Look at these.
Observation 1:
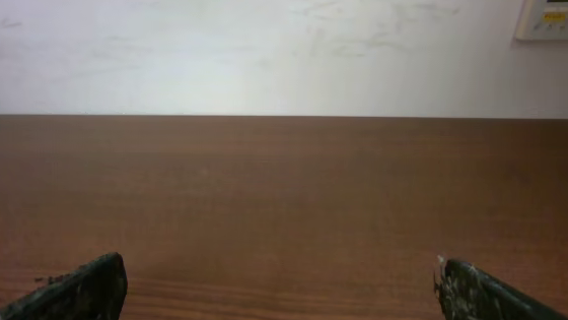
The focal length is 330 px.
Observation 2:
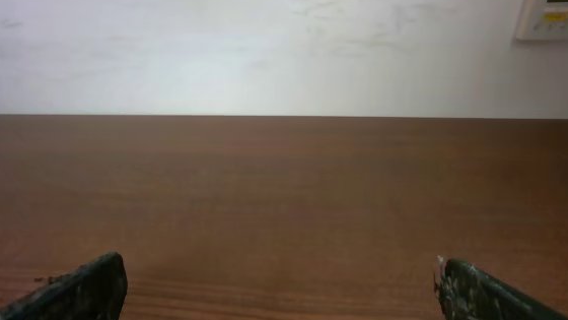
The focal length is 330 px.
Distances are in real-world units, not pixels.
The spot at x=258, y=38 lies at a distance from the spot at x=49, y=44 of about 39.0 centimeters.
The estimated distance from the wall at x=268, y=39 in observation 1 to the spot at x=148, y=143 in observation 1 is 26.6 centimeters.
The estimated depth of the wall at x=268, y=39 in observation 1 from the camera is 56.1 centimeters.
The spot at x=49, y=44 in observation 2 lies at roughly 59.6 centimeters from the camera.
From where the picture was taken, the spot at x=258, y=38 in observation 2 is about 56.1 centimeters away.
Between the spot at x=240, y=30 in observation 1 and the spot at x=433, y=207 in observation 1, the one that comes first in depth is the spot at x=433, y=207 in observation 1.
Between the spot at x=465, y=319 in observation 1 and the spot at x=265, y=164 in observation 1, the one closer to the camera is the spot at x=465, y=319 in observation 1.
